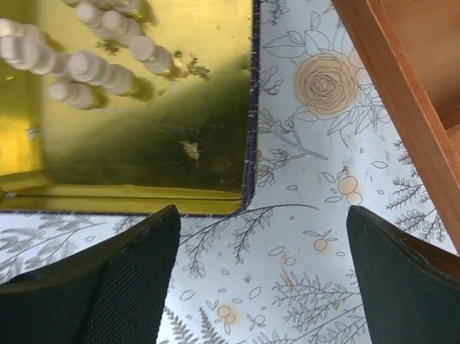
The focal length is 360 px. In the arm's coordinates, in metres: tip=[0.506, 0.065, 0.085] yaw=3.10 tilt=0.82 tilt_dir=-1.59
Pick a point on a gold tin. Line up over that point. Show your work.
Gold tin: at (19, 154)
Where the gripper would land: (268, 192)
Gap right in the picture ≈ -0.159 m
Gap up in the picture ≈ 0.026 m
Picture right, in the arm's axes = (cos(yaw), sin(yaw)) = (cos(3.10), sin(3.10)) = (-0.999, 0.042)
Picture up, in the arm's axes = (-sin(yaw), cos(yaw)) = (-0.042, -0.999)
Move = gap right * picture right + gap up * picture up = -0.159 * (-0.999, 0.042) + 0.026 * (-0.042, -0.999) = (0.158, -0.033) m
Target = tip + move = (0.506, 0.065) + (0.158, -0.033) = (0.664, 0.032) m
Length of the move = sqrt(0.158^2 + (-0.033)^2) = 0.161 m
Lined up before moving (within 0.02 m)? 0.161 >= 0.02, so no
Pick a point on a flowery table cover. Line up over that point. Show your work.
Flowery table cover: at (264, 303)
Where the gripper would land: (268, 192)
Gap right in the picture ≈ -0.003 m
Gap up in the picture ≈ -0.074 m
Picture right, in the arm's axes = (cos(yaw), sin(yaw)) = (cos(3.10), sin(3.10)) = (-0.999, 0.042)
Picture up, in the arm's axes = (-sin(yaw), cos(yaw)) = (-0.042, -0.999)
Move = gap right * picture right + gap up * picture up = -0.003 * (-0.999, 0.042) + (-0.074) * (-0.042, -0.999) = (0.006, 0.074) m
Target = tip + move = (0.506, 0.065) + (0.006, 0.074) = (0.512, 0.139) m
Length of the move = sqrt(0.006^2 + 0.074^2) = 0.074 m
Lined up before moving (within 0.02 m)? 0.074 >= 0.02, so no
